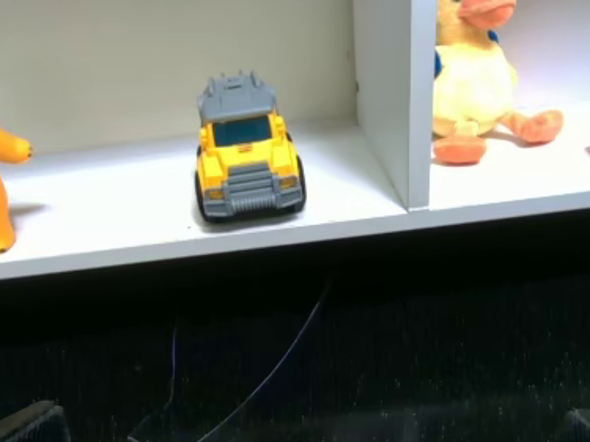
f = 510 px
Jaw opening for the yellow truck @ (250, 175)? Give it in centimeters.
About 5.4 centimeters across.
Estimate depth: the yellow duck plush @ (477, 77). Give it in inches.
Looks like 12.8 inches.
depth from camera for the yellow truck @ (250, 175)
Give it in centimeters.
27.8 centimeters.
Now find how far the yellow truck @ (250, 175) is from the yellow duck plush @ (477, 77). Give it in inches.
Roughly 6.6 inches.
